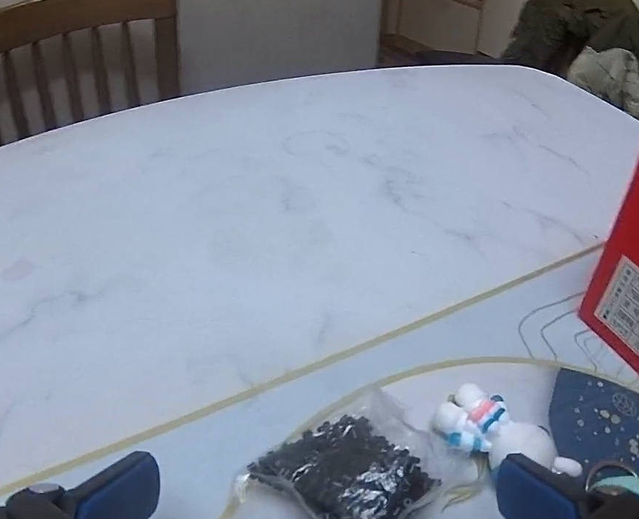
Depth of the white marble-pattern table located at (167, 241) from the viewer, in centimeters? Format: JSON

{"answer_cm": 28.7}

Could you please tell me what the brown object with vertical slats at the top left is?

A wooden chair

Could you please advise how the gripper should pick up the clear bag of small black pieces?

Pinch a loose fold of the bag gently and lift it slowly, so that it doesn't tear and spill the pieces.

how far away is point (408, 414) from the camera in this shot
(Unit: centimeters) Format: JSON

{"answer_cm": 20.6}

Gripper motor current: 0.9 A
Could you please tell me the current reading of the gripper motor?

0.9 A

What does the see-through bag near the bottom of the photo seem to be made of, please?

It seems to be made of thin, clear plastic.

